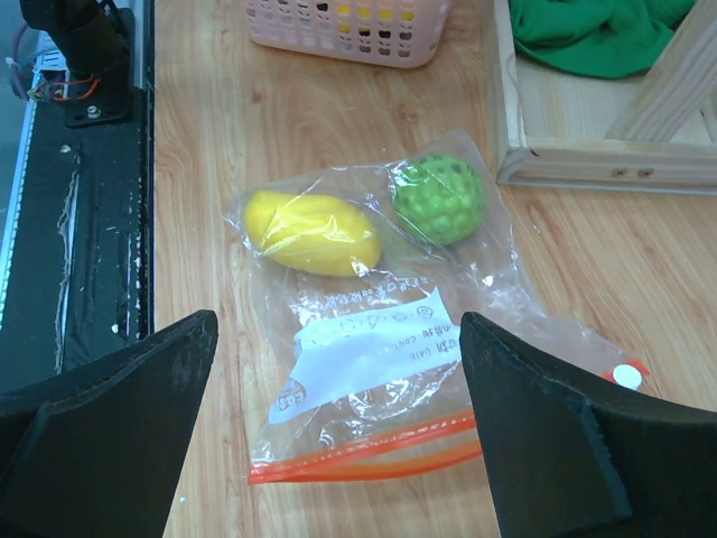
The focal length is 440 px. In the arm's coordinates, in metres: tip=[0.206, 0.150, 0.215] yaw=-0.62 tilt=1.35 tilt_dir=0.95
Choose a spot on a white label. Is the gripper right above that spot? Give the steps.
White label: pixel (352, 353)
Where the gripper would land: (343, 397)
Error right in the image ~ 0.006 m
Error up in the image ~ 0.023 m
Image right, in the arm's axes = (cos(yaw), sin(yaw)) = (cos(-0.62), sin(-0.62)) = (0.814, -0.581)
Image up, in the arm's axes = (-sin(yaw), cos(yaw)) = (0.581, 0.814)
Move = error right * image right + error up * image up = 0.006 * (0.814, -0.581) + 0.023 * (0.581, 0.814) = (0.018, 0.015) m
New position = tip + move = (0.206, 0.150) + (0.018, 0.015) = (0.224, 0.165) m
Distance to move = sqrt(0.018**2 + 0.015**2) = 0.023 m
Lined up (within 0.02 m)? 0.023 >= 0.02, so no
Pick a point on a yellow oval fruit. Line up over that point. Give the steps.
Yellow oval fruit: pixel (317, 234)
Where the gripper would land: (343, 397)
Error right in the image ~ -0.020 m
Error up in the image ~ 0.121 m
Image right, in the arm's axes = (cos(yaw), sin(yaw)) = (cos(-0.62), sin(-0.62)) = (0.814, -0.581)
Image up, in the arm's axes = (-sin(yaw), cos(yaw)) = (0.581, 0.814)
Move = error right * image right + error up * image up = -0.020 * (0.814, -0.581) + 0.121 * (0.581, 0.814) = (0.054, 0.110) m
New position = tip + move = (0.206, 0.150) + (0.054, 0.110) = (0.260, 0.260) m
Distance to move = sqrt(0.054**2 + 0.110**2) = 0.123 m
Lined up already (within 0.02 m)? 0.123 >= 0.02, so no
